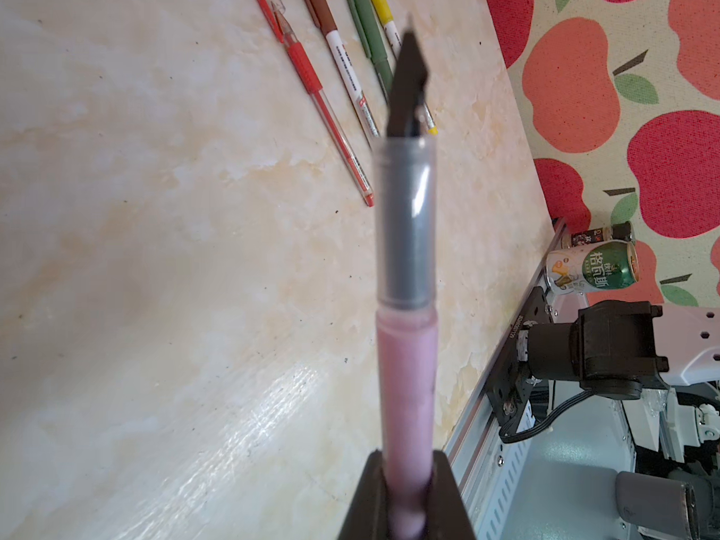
Find the distance between pixel (317, 144) and the camera.
[A] 25.4 cm
[B] 38.3 cm
A
Guess how far pixel (102, 222) is from the lens.
[A] 60.5 cm
[B] 9.1 cm
[C] 17.1 cm
[D] 32.2 cm
C
Where along the depth axis is pixel (25, 214), counting from the camera?
[A] 15.6 cm
[B] 31.2 cm
A
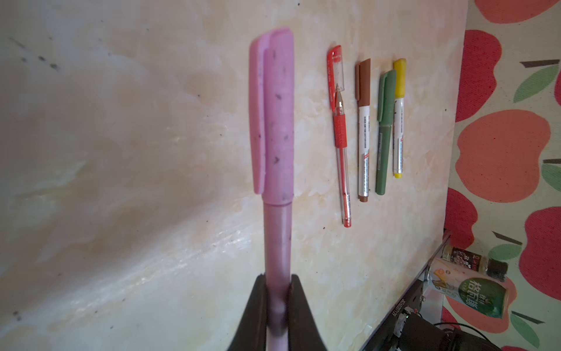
Find the distance between pixel (375, 119) and the camera.
[A] 110.8 cm
[B] 23.4 cm
[C] 50.9 cm
B
Guess how far pixel (211, 184) is from the lens.
[A] 12.7 cm
[B] 7.6 cm
A
Where along the depth axis is pixel (367, 172), counting from the camera?
[A] 21.9 cm
[B] 35.2 cm
[C] 13.6 cm
[D] 8.5 cm
A
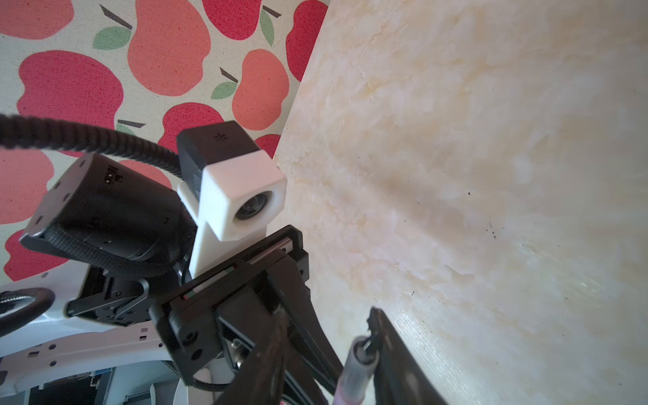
Find the distance between pixel (435, 226) and the camera.
[A] 13.2 cm
[B] 6.9 cm
[C] 25.1 cm
C
Guess how far pixel (186, 31) is from the lens.
[A] 90.9 cm
[B] 13.0 cm
[C] 47.6 cm
[D] 24.9 cm
C
Where along the depth axis is pixel (357, 275), counting from the camera?
[A] 282.1 cm
[B] 136.7 cm
[C] 32.1 cm
[D] 66.2 cm
C
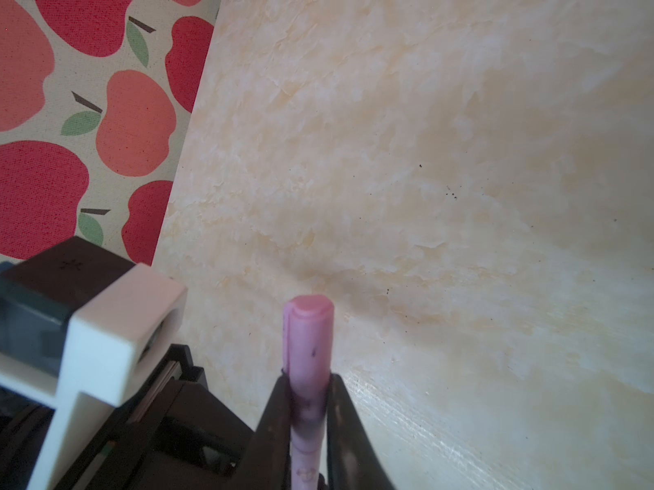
Find the distance between pixel (179, 134) and the camera.
[A] 31.7 cm
[B] 57.5 cm
B
Guess how far pixel (421, 104) is from the lens.
[A] 27.8 cm
[B] 55.1 cm
[C] 14.0 cm
A
Where along the depth axis is pixel (109, 51), counting from the camera?
[A] 44.8 cm
[B] 157.5 cm
[C] 84.0 cm
A
